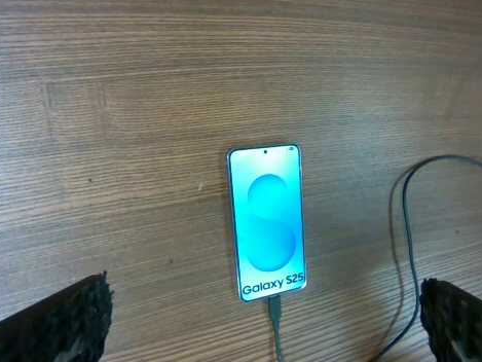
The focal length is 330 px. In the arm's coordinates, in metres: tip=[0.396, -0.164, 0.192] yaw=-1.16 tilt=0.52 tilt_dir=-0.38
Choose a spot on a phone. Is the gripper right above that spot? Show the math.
Phone: pixel (264, 167)
Where the gripper would land: (179, 194)
Error right in the picture ≈ 0.075 m
Error up in the picture ≈ 0.023 m
Picture right, in the arm's axes = (cos(yaw), sin(yaw)) = (cos(-1.16), sin(-1.16)) = (0.399, -0.917)
Picture up, in the arm's axes = (-sin(yaw), cos(yaw)) = (0.917, 0.399)
Move = error right × picture right + error up × picture up = 0.075 × (0.399, -0.917) + 0.023 × (0.917, 0.399) = (0.051, -0.060) m
Target = tip + move = (0.396, -0.164) + (0.051, -0.060) = (0.447, -0.224) m
Length of the move = √(0.051² + (-0.060)²) = 0.079 m
Lined up (within 0.02 m)? 0.079 ≥ 0.02, so no
